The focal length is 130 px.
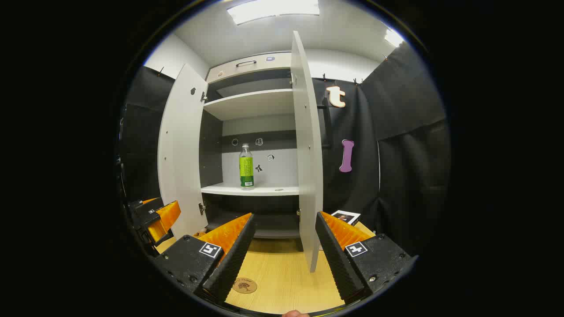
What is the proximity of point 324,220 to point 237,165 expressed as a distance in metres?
0.721

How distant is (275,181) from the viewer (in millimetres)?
764

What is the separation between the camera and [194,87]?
38.3 cm

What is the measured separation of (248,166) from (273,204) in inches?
13.47

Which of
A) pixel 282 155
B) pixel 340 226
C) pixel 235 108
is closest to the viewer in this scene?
pixel 340 226

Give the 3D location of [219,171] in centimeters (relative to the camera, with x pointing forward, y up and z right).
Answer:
(72.7, -1.9, -37.1)

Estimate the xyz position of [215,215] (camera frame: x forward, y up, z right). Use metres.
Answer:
(0.623, -0.292, -0.371)

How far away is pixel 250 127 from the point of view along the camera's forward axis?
0.750 metres

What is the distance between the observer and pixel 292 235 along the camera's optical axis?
44.8 cm

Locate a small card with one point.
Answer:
(346,216)

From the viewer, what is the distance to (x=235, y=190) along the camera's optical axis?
1.707ft

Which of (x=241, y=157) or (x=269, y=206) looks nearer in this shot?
(x=241, y=157)

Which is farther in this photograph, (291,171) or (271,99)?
(291,171)

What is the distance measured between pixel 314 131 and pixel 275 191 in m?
0.343

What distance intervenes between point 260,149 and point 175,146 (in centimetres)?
48.3

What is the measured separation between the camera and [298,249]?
462 millimetres

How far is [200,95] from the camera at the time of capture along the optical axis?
1.459 feet

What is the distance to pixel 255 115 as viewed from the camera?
0.705m
